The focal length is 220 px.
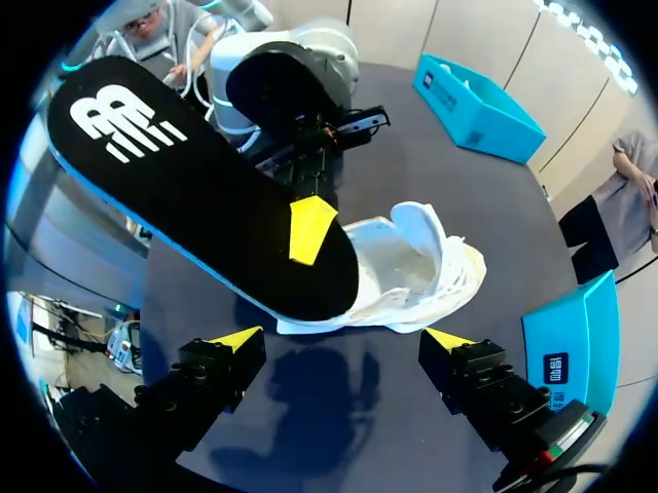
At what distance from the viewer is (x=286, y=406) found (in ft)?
0.688

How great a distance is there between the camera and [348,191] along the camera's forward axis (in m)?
0.336

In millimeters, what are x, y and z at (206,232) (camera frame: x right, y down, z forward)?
(-56, -8, 75)

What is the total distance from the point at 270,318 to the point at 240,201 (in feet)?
0.643

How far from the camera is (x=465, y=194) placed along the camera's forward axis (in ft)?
1.197

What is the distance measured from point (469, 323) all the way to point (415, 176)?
269 mm

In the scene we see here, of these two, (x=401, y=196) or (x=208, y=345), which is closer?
(x=208, y=345)

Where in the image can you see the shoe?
[416, 269]

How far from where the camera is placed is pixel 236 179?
0.090 m

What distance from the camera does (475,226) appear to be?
33.7 centimetres

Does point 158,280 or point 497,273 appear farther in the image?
point 497,273

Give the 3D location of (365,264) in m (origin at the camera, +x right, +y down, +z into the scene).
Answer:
(0.026, 0.013, 0.248)

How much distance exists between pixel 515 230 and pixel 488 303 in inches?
7.64

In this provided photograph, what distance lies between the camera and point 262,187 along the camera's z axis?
0.343ft

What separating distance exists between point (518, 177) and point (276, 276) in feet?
2.139

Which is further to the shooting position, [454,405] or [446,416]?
[446,416]

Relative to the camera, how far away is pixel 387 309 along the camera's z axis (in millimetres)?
178

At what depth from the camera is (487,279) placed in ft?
0.979

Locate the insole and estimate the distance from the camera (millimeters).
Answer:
[196,175], 70 millimeters
